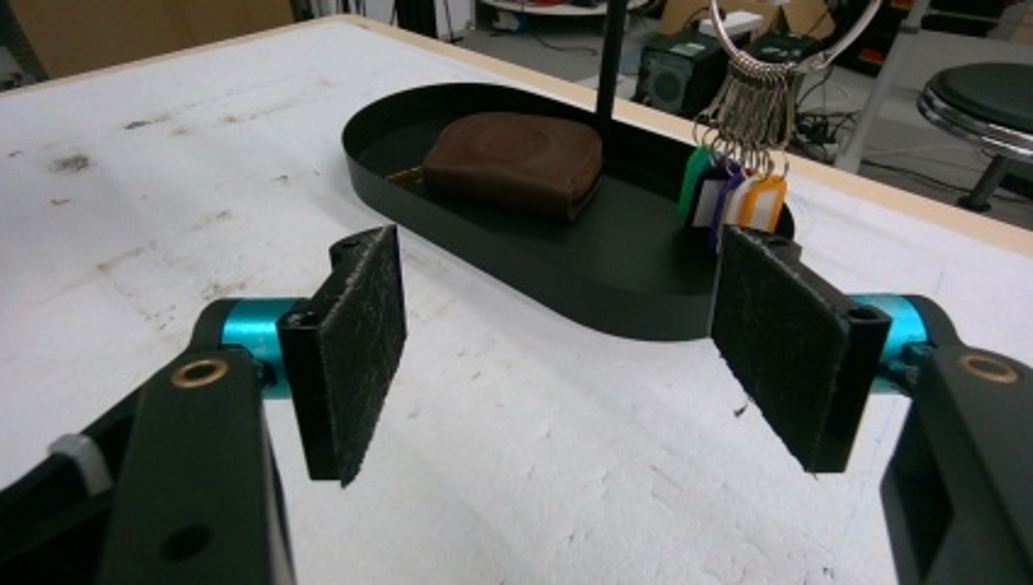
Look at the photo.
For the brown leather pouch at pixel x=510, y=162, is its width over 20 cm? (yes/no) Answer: No.
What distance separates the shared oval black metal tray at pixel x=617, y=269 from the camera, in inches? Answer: 11 in.
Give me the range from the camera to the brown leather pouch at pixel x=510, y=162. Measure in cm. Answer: 32 cm.
